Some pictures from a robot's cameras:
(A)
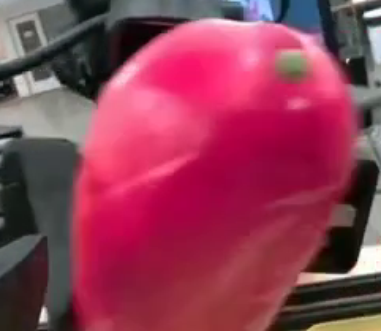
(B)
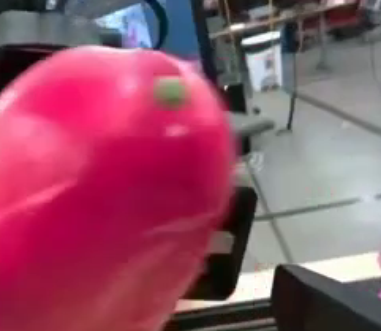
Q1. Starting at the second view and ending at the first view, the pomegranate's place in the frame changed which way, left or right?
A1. right

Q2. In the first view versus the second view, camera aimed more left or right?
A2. left

